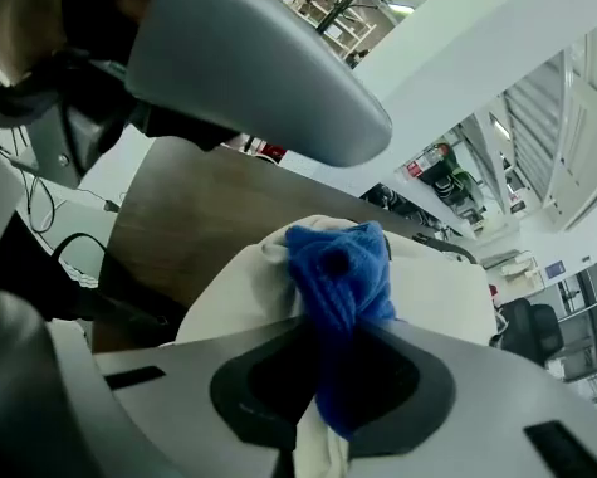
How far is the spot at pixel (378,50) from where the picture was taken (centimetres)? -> 32.9 cm
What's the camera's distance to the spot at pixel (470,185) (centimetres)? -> 97.2 cm
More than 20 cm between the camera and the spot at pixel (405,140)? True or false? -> True
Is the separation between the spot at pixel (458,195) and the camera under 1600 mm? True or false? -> True
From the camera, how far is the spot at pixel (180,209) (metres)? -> 0.205 m
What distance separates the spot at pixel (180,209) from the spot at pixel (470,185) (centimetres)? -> 159.8 cm
